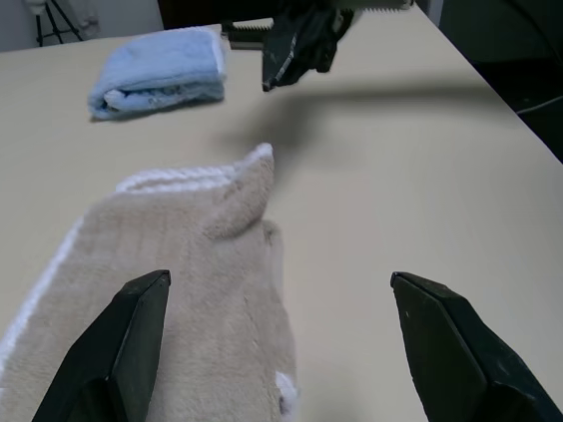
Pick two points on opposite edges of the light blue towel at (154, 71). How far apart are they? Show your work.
Actual size ≈ 13.2 cm
Edge pixels: (97, 82), (223, 60)
Size in pixels = √((223 - 97)² + (82 - 60)²) = 128 px
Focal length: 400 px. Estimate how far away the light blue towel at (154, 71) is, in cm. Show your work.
Depth = focal length × actual size / size in pixels = 400 × 13.2 / 128 = 41.2 cm
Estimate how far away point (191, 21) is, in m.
1.125
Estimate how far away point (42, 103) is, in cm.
48.1
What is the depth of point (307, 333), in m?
0.208
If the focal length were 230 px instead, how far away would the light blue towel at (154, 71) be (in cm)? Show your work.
Depth = focal length × actual size / size in pixels = 230 × 13.2 / 128 = 23.7 cm
